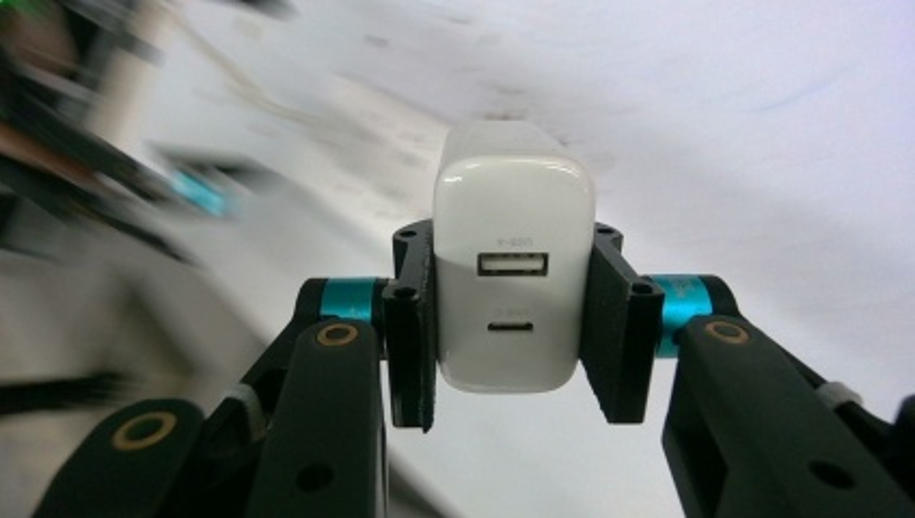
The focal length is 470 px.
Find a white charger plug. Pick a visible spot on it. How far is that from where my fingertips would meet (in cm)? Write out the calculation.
Where the fingertips would meet: at (493, 286), depth ≈ 11.2 cm
White charger plug: at (512, 219), depth ≈ 9.5 cm
Ahead = object depth − fingertip depth = 9.5 − 11.2 = -1.7 cm
Right of the fingertips ≈ 0.2 cm
Down from the fingertips ≈ -1.4 cm
Distance = √(ahead² + right² + down²) = √((-1.7)² + 0.2² + (-1.4)²) = 2.2 cm
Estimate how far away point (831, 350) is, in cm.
22.3
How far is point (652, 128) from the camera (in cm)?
27.4
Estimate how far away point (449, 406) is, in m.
0.316
